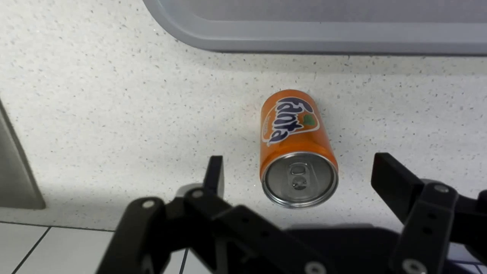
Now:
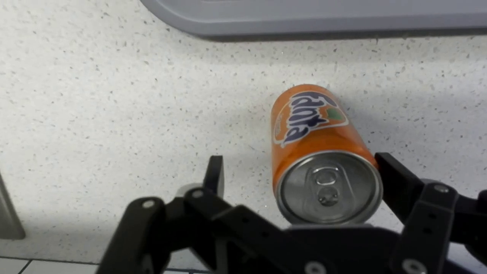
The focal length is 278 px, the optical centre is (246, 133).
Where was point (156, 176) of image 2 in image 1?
[163, 159]
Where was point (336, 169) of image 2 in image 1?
[306, 164]
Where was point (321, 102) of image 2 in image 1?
[300, 109]
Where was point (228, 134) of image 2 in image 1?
[225, 127]
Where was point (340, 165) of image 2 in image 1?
[308, 161]
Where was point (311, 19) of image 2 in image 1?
[295, 40]
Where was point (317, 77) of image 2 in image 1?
[300, 83]
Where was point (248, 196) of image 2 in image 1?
[239, 177]
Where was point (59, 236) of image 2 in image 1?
[76, 207]
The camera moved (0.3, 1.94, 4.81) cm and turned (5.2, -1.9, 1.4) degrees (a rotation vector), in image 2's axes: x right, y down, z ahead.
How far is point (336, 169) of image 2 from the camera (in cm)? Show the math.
In image 1: (306, 164)
Lens distortion: small
Corrected for the turn = (306, 164) rotated by (-5.2, 1.9, -1.4) degrees = (318, 189)
Shift in y = 189 - 169 = 20 px
Pixels from centre = 189 - 133 = 56 px
Depth = (focal length × move down - pixels from centre × move ahead) / shift = (278 × 1.94 - 56 × 4.81) / 20 = (539.32 - 269.36) / 20 = 269.96 / 20 = 13.5 cm
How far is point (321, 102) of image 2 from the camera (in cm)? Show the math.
In image 1: (300, 109)
Lens distortion: small
Corrected for the turn = (300, 109) rotated by (-5.2, 1.9, -1.4) degrees = (309, 133)
Shift in y = 133 - 102 = 31 px
Pixels from centre = 133 - 133 = 0 px
Depth = (focal length × move down - pixels from centre × move ahead) / shift = (278 × 1.94 - 0 × 4.81) / 31 = (539.32 - 0) / 31 = 539.32 / 31 = 17.4 cm
